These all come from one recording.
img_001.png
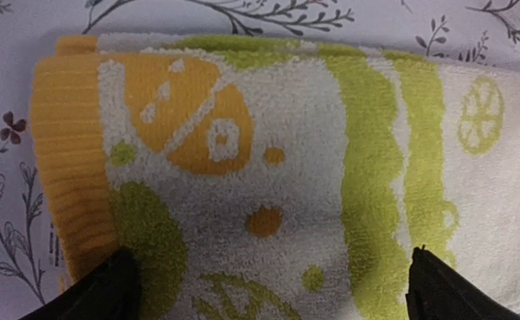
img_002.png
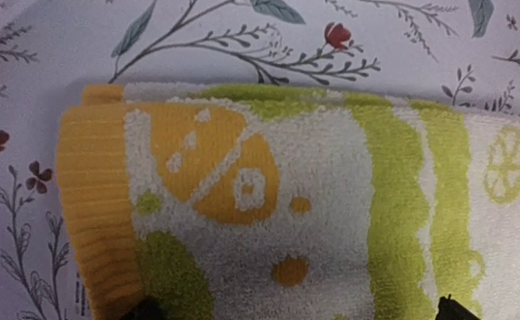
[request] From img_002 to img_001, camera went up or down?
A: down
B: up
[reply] A
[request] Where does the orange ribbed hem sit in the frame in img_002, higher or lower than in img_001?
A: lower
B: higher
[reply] A
